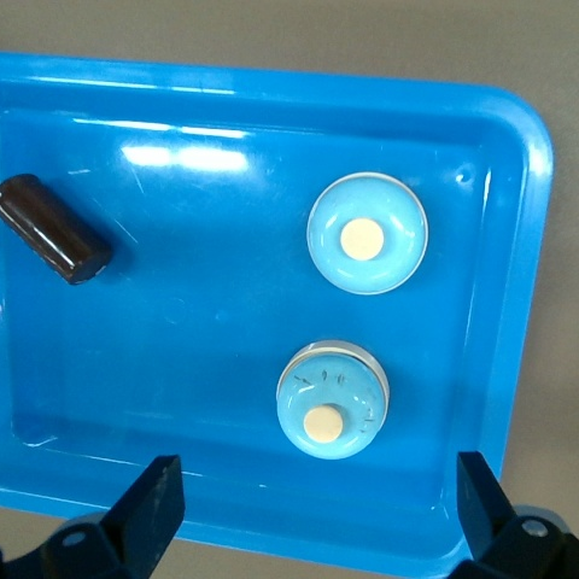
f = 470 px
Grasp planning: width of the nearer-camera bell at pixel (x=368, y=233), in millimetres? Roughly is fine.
Looks like 60 millimeters.
